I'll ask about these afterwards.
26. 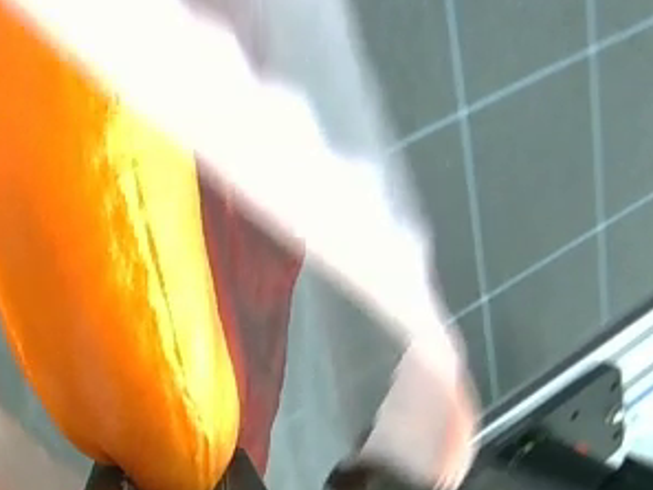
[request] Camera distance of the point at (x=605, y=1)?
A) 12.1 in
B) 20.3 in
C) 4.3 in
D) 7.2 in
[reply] B
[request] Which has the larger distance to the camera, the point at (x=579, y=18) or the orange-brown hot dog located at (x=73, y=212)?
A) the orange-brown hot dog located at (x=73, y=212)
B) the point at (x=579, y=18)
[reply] B
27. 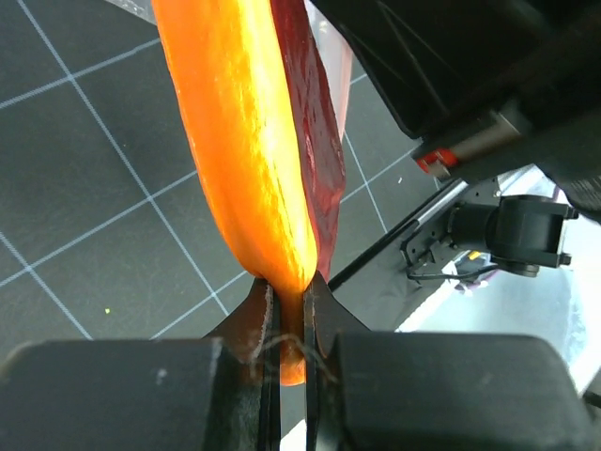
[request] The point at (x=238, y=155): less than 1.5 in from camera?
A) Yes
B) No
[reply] B
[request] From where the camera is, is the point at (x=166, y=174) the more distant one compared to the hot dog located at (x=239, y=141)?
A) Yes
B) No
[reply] A
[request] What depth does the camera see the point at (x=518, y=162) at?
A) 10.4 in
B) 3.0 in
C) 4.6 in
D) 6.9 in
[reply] C
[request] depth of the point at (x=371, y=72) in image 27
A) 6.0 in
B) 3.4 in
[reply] A
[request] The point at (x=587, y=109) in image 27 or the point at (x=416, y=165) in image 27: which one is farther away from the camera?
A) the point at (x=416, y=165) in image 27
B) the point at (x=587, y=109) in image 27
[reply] A
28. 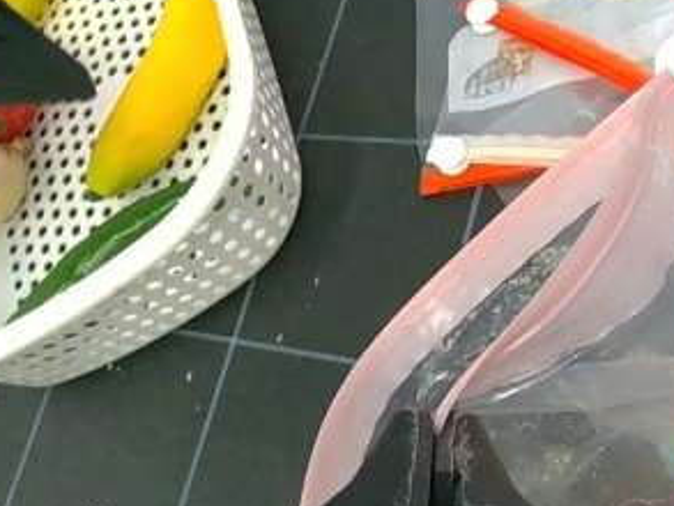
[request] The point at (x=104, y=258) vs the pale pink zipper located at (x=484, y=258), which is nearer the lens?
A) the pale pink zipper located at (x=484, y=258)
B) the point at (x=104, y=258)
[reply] A
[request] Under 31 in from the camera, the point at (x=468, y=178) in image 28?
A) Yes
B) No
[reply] A
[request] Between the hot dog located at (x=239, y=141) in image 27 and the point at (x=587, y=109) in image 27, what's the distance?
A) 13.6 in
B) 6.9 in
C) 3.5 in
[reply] C
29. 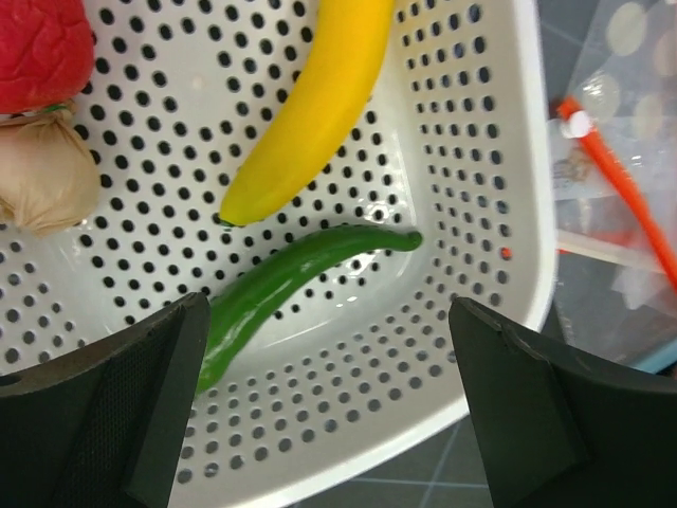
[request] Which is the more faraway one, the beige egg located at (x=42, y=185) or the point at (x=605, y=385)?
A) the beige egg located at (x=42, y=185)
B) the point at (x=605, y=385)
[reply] A
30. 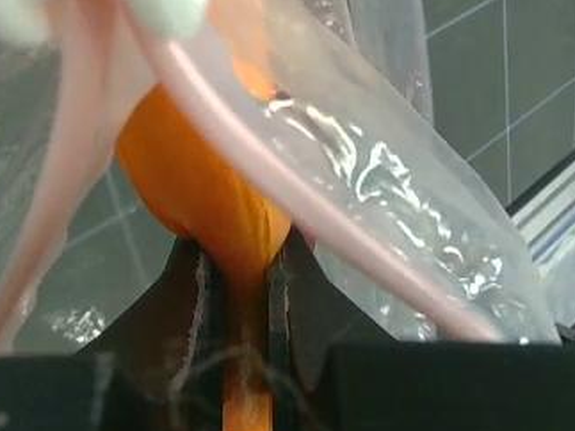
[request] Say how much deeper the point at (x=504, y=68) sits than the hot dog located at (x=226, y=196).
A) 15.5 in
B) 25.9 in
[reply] A
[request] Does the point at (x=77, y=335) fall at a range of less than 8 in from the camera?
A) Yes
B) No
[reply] B
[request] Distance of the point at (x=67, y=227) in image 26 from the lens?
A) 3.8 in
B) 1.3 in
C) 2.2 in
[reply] A
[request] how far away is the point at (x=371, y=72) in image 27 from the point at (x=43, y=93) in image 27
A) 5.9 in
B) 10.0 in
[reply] B
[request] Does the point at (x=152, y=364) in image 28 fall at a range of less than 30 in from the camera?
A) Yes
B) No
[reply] A
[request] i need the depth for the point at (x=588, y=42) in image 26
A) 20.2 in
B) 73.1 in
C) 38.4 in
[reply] A
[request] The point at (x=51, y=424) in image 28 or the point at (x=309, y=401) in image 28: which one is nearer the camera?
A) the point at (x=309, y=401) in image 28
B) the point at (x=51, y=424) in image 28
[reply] A
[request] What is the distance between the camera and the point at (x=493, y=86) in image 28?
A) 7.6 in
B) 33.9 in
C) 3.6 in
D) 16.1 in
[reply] D
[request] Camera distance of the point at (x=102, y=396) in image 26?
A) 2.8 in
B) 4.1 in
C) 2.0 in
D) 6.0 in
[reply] B
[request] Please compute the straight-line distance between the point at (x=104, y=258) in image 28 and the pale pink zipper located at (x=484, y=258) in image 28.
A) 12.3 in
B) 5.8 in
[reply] A
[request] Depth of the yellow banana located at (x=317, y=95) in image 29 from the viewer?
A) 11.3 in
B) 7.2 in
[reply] B
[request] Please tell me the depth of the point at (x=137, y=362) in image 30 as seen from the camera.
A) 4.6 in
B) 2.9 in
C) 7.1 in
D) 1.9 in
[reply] B
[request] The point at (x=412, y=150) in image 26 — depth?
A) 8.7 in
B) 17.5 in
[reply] B
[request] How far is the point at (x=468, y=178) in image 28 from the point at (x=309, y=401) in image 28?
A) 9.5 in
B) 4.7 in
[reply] B
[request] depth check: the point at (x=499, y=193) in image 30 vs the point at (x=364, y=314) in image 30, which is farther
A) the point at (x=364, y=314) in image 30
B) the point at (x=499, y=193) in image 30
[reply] B
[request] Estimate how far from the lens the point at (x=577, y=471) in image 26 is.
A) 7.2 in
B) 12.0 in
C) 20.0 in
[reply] C
